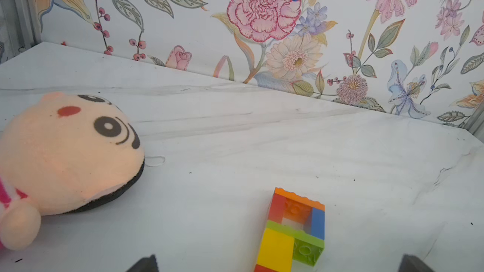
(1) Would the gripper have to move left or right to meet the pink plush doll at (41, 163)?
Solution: Left.
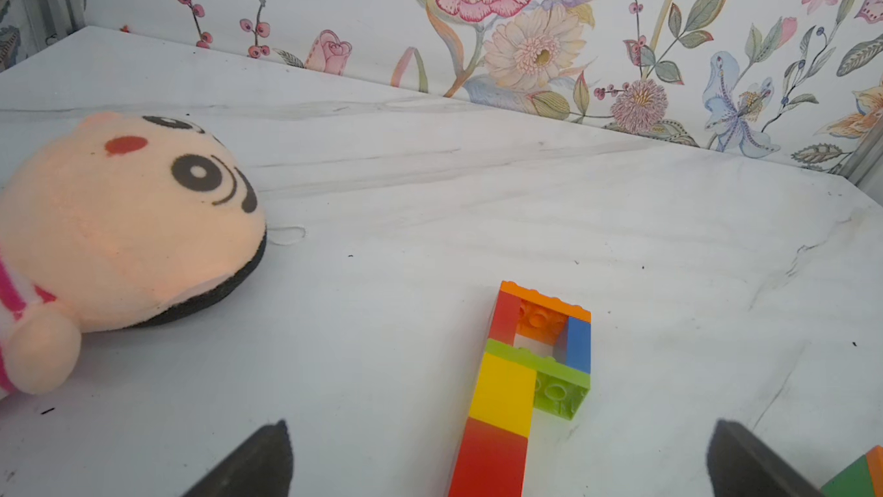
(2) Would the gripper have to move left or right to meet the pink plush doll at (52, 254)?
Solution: Left.
